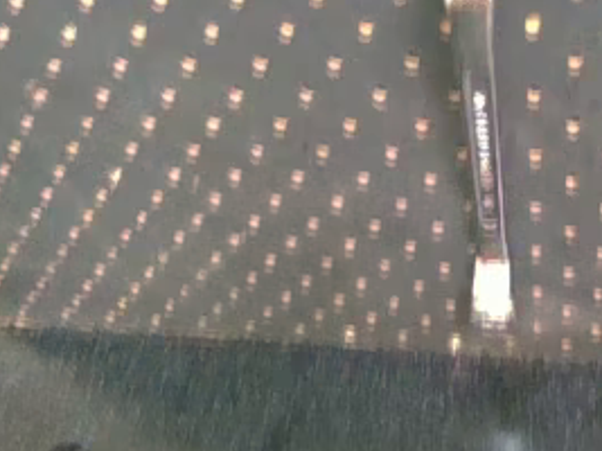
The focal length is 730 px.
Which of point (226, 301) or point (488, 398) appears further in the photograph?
point (226, 301)

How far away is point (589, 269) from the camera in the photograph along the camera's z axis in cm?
27.9

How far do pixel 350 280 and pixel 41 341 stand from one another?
7.48 inches

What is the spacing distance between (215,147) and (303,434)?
14.4cm

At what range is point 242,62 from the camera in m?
0.248

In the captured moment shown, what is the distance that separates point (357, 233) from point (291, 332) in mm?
90

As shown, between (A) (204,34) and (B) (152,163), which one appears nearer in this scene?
(A) (204,34)

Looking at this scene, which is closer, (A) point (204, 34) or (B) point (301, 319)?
(A) point (204, 34)

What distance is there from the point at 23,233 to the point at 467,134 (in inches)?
8.66

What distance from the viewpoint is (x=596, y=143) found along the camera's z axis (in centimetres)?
23.1

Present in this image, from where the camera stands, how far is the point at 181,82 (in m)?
0.263

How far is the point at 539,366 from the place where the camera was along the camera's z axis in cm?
33.2

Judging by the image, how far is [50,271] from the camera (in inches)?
15.06

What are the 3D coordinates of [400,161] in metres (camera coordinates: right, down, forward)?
(0.037, -0.023, 0.262)

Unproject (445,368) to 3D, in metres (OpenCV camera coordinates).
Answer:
(0.070, 0.069, 0.345)

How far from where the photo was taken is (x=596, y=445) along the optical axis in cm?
30.2

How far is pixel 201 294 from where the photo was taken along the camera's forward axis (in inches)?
14.31
